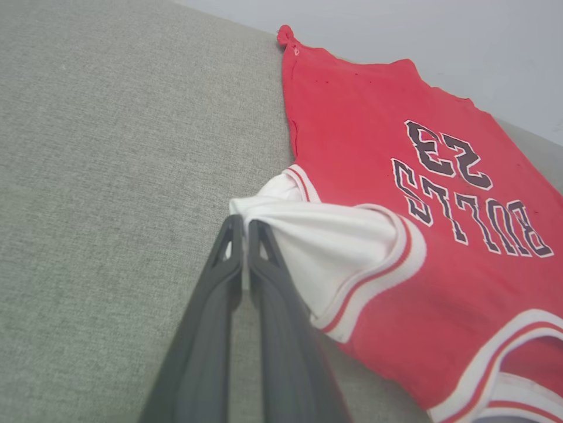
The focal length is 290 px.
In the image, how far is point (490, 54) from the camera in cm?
61.8

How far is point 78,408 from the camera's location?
0.385ft

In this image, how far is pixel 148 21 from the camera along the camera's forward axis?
297mm

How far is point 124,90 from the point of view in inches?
8.41

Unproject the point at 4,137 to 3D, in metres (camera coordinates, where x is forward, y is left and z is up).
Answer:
(0.159, 0.175, 0.047)

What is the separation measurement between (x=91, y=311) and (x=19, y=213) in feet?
0.23

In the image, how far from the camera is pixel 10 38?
8.39 inches

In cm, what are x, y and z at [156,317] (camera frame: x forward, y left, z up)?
(14.2, 6.4, -5.4)

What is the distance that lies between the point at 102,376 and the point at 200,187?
0.12 meters

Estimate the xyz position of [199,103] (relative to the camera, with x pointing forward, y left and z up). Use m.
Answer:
(0.233, 0.070, 0.091)

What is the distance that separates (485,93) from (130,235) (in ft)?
2.69

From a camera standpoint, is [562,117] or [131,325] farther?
[562,117]

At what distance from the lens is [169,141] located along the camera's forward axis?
0.651 ft

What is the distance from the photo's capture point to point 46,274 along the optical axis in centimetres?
13.3

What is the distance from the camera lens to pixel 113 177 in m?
0.17

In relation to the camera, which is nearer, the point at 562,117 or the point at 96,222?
the point at 96,222

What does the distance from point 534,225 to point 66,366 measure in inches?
14.99

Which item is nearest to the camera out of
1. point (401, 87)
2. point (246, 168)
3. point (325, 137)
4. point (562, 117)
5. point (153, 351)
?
point (153, 351)

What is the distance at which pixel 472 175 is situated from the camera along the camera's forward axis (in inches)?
11.92

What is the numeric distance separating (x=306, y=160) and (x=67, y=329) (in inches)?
7.26

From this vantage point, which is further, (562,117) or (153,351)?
(562,117)

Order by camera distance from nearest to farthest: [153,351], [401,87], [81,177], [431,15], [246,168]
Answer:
1. [153,351]
2. [81,177]
3. [246,168]
4. [401,87]
5. [431,15]

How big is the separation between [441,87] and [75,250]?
2.545ft
